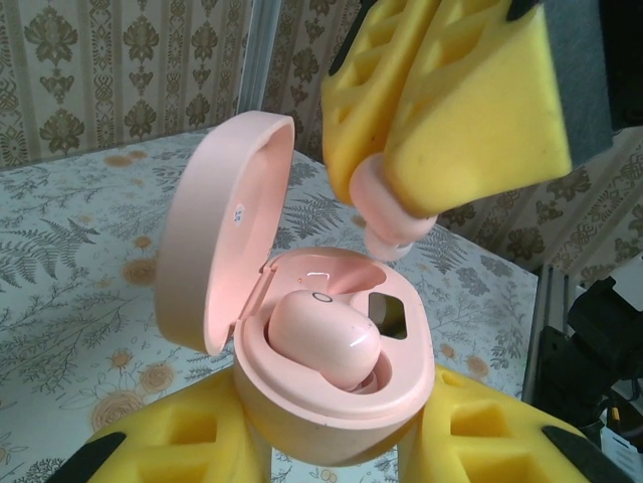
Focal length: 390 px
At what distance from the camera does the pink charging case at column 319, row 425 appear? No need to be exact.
The camera is 6 cm from the pink charging case at column 319, row 425.
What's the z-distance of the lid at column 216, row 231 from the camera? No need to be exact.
I'd estimate 6 cm.
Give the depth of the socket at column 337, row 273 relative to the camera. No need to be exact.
Roughly 11 cm from the viewpoint.
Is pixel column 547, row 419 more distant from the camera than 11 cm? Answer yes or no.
No.
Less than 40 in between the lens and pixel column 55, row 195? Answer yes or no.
Yes.
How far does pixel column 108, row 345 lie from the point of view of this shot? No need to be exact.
Roughly 36 cm from the viewpoint.
